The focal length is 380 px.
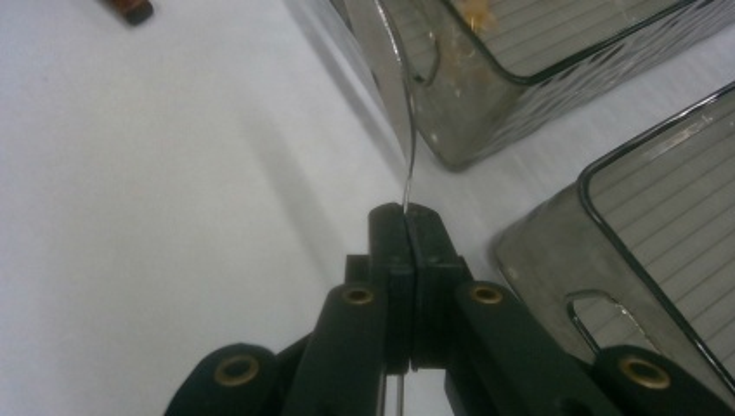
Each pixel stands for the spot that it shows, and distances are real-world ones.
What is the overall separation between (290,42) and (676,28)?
0.184m

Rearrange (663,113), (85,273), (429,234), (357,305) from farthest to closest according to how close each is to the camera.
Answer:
(663,113)
(85,273)
(429,234)
(357,305)

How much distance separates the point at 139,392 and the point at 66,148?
12.0cm

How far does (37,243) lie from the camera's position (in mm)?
165

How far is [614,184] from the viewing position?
0.198 m

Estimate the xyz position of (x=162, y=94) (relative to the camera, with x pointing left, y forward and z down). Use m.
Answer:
(0.106, 0.193, -0.059)

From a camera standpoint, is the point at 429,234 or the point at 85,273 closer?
the point at 429,234

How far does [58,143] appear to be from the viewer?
18.1 cm

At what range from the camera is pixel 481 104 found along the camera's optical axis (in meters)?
0.140

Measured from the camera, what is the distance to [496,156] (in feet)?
0.650

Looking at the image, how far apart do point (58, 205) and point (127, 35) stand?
0.323 feet

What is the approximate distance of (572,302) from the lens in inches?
5.41

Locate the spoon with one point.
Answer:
[399,130]

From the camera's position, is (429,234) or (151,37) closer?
(429,234)

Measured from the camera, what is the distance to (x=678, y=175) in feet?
0.667

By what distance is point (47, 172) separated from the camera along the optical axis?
0.576ft

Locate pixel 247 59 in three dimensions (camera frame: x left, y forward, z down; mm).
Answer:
(65, 204, -81)

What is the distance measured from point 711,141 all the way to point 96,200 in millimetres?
325
